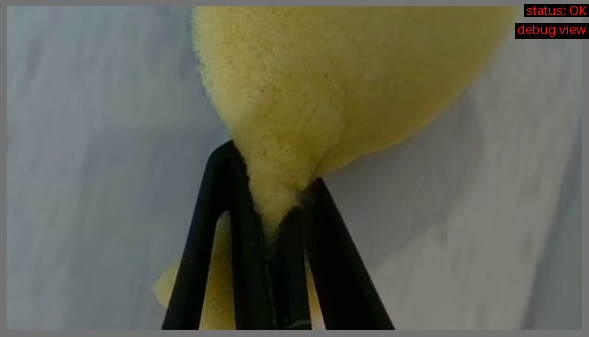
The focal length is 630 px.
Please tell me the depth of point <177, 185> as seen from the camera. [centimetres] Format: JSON {"result_cm": 14.2}
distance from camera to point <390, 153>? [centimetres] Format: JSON {"result_cm": 15.5}
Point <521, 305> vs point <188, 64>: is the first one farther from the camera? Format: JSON {"result": true}
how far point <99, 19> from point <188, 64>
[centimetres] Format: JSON {"result_cm": 2.2}
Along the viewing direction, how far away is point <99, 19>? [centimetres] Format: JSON {"result_cm": 13.3}
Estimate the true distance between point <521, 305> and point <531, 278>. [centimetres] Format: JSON {"result_cm": 0.8}
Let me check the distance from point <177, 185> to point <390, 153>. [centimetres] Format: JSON {"result_cm": 5.2}
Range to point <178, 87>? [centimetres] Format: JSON {"result_cm": 13.9}
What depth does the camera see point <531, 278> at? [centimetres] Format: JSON {"result_cm": 16.8}
